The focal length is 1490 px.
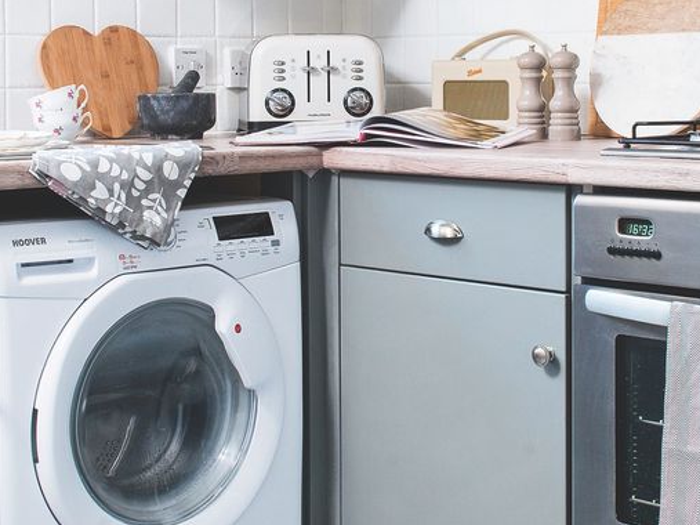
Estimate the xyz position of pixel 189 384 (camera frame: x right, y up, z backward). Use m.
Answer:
(-0.27, -0.20, -2.50)

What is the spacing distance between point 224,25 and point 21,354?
129 centimetres

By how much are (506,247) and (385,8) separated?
1.22 meters

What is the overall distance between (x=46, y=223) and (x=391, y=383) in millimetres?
658

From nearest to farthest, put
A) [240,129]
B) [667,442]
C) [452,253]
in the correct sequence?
[667,442] → [452,253] → [240,129]

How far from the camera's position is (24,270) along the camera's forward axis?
2.25 metres

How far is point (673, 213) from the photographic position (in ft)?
6.77

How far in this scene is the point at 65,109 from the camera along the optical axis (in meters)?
2.72

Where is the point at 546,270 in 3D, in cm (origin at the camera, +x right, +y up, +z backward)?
(30, -1, -228)

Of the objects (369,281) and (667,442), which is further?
(369,281)

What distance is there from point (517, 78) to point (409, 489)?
2.95ft

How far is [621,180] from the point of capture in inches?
83.3

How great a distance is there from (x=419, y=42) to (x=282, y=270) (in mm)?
951

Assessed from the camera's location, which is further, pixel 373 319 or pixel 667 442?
pixel 373 319

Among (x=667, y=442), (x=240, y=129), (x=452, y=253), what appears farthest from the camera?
(x=240, y=129)

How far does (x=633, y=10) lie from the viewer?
9.21ft

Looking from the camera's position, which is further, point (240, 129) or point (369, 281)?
point (240, 129)

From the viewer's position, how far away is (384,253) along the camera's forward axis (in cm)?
256

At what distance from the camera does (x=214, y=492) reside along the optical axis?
8.19 feet

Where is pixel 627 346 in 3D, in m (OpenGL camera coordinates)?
(0.41, -0.12, -2.18)

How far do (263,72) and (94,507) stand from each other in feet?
3.66

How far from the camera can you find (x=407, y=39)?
336 cm

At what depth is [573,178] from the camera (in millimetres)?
2180
